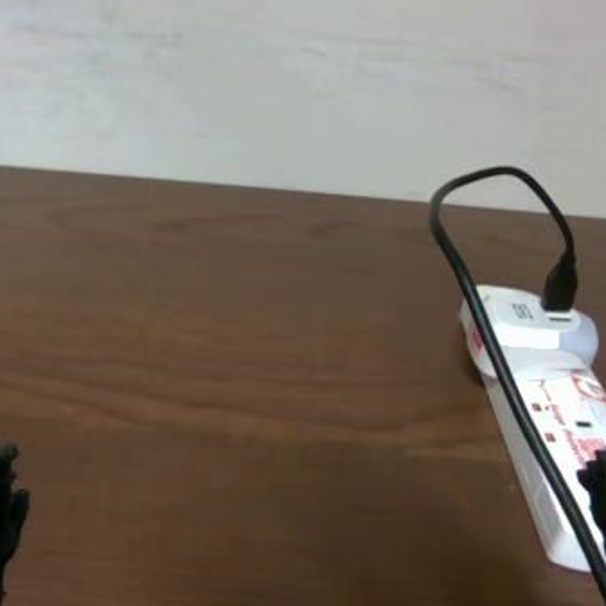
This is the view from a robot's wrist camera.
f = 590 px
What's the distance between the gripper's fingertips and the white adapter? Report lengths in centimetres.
30.8 cm
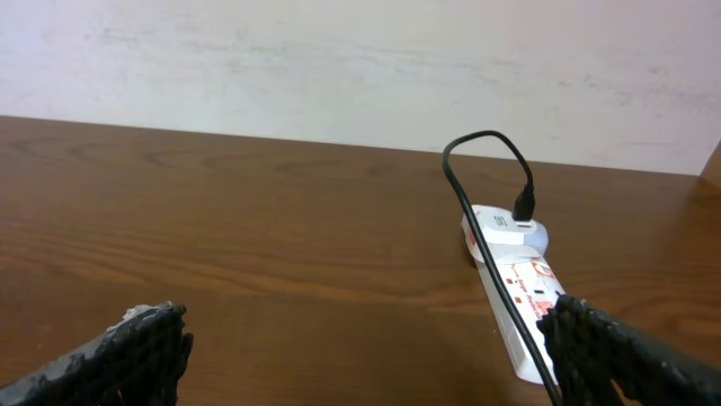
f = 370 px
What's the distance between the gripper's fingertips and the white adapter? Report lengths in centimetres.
30.8 cm
